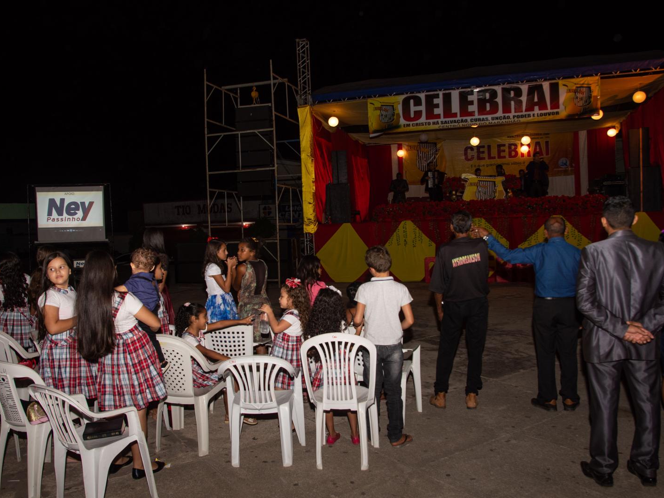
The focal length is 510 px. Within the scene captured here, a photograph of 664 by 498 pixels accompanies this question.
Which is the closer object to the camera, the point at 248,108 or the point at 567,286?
the point at 567,286

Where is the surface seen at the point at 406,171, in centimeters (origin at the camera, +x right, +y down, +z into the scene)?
(253, -265, 1763)

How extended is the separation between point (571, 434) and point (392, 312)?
1.65 metres

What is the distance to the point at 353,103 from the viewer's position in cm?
1204

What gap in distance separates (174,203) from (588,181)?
2172cm

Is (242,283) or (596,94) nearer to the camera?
(242,283)

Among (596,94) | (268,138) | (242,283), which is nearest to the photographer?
(242,283)

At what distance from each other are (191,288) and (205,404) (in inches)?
381

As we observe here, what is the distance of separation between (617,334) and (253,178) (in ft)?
34.7

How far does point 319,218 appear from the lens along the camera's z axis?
1210 centimetres

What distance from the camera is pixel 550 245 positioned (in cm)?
421

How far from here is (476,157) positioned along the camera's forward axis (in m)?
17.2

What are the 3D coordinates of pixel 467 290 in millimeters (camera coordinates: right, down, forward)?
(1125, 346, 4291)

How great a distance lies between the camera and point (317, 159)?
12.2 metres

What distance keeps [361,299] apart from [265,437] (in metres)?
1.36

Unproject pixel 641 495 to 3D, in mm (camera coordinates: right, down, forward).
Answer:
(1762, 1403, 2978)

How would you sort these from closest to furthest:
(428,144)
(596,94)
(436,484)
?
(436,484), (596,94), (428,144)

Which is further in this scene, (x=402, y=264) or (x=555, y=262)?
(x=402, y=264)

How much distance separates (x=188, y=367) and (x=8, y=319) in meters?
2.42

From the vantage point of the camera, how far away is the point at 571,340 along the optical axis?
13.7 feet

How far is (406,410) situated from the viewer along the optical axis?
14.5 feet

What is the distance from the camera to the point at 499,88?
1082 cm

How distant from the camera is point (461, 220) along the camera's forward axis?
4.28 metres
